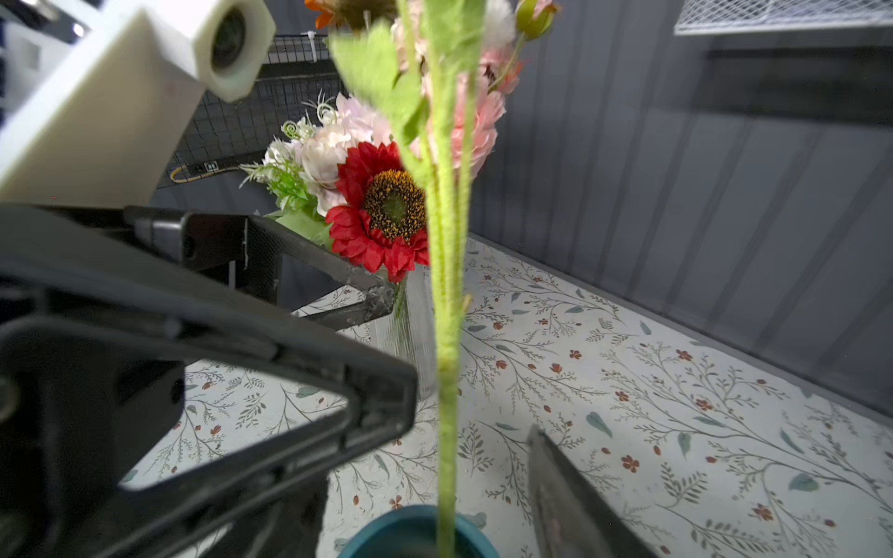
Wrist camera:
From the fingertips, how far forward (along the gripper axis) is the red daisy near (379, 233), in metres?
That'd be 0.151 m.

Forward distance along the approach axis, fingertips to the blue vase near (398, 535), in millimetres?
5 mm along the approach axis.

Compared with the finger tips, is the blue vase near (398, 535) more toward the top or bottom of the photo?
The blue vase near (398, 535) is nearer the bottom of the photo than the finger tips.

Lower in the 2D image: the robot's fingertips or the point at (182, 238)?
The robot's fingertips are lower in the 2D image.

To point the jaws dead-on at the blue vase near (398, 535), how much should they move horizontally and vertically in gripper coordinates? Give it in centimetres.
It's 1.2 cm left and 5.6 cm down.

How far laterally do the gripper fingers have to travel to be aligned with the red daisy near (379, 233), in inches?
Something like 1.3 in left.

